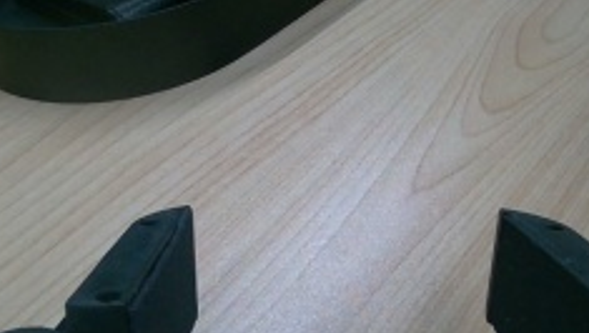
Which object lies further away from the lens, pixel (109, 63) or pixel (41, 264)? pixel (109, 63)
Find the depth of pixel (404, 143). 17.9 cm
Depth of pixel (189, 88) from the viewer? 20.8 cm
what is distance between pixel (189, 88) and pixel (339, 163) 7.0 cm
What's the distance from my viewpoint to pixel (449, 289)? 13.8 cm
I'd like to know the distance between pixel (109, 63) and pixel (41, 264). 7.7 cm
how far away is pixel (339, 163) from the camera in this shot 17.4 cm
